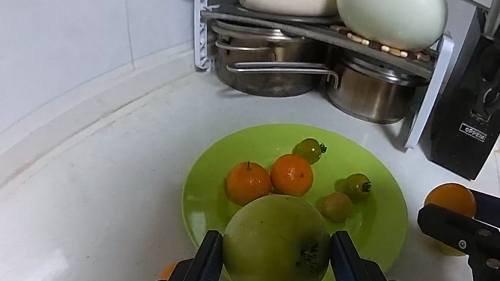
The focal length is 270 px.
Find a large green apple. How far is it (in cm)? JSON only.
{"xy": [275, 241], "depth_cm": 9.8}
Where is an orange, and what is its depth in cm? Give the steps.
Pixel: (290, 173)
Edge pixels: (270, 171), (313, 178)
Size in pixels = sqrt((313 - 270)**2 + (178 - 171)**2) = 44 px
Actual size ~ 4.1 cm
Depth = focal length * actual size / size in pixels = 270 * 4.1 / 44 = 25.2 cm
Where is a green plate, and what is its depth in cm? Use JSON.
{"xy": [375, 229], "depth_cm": 23.9}
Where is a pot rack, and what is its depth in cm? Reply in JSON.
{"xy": [214, 1], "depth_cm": 40.2}
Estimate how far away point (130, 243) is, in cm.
21.6
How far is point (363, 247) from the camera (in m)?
0.226
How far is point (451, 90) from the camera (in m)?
0.320
